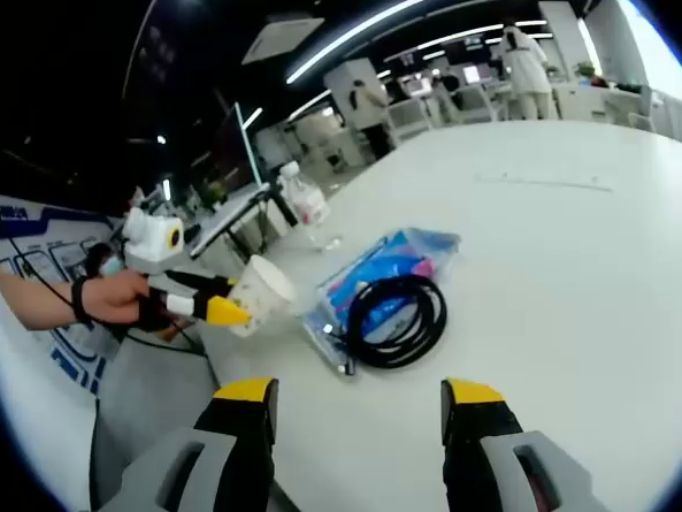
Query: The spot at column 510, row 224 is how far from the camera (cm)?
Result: 28.2
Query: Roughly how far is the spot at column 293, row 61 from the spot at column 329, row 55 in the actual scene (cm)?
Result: 67.1
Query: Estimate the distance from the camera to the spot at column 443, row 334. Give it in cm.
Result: 21.4
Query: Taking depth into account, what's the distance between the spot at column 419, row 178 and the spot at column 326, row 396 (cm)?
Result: 51.8
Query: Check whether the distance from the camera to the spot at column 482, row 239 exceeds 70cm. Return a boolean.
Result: false
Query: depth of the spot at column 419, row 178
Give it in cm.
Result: 55.6
